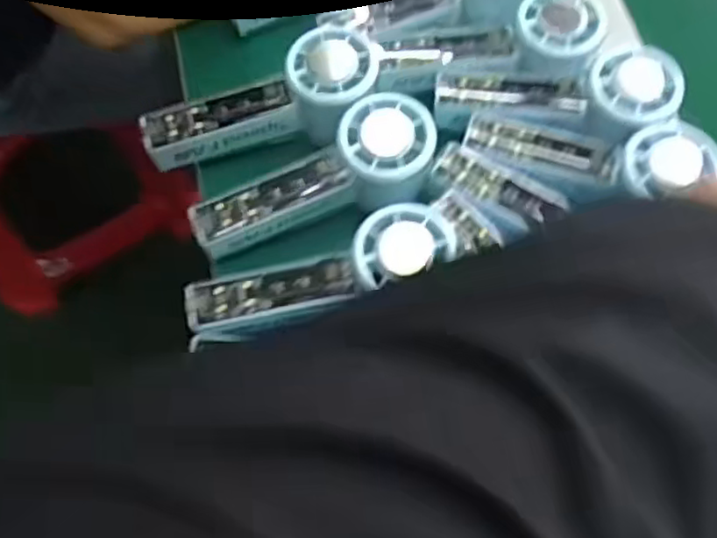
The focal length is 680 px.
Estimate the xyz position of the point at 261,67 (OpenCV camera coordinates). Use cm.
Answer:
(-7.1, -14.8, 49.6)

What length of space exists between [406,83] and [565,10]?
0.369 ft

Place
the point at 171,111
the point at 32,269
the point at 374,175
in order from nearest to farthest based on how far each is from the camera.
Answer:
the point at 374,175, the point at 171,111, the point at 32,269

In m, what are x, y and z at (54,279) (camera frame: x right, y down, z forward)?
(-0.483, 0.016, 1.075)

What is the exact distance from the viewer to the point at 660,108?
16.17 inches

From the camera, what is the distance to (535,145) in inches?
16.74

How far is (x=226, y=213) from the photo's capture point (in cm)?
39.9

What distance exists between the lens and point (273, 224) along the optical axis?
405 mm

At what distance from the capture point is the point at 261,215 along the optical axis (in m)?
0.40

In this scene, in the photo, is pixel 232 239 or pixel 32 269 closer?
pixel 232 239

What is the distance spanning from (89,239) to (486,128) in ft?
2.81

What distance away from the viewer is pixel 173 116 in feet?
1.40

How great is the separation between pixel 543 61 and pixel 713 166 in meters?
0.13

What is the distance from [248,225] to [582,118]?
0.729 feet

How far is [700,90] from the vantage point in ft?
2.70

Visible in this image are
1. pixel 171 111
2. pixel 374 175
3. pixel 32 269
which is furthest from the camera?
pixel 32 269

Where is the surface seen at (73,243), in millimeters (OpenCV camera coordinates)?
(-461, -42, 1092)

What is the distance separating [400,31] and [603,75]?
0.14m

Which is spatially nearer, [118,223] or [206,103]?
[206,103]

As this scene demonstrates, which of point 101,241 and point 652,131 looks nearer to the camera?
point 652,131

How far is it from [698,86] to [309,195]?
0.64 m

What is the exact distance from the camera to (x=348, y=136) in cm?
39.7

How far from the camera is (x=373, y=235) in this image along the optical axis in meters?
0.37
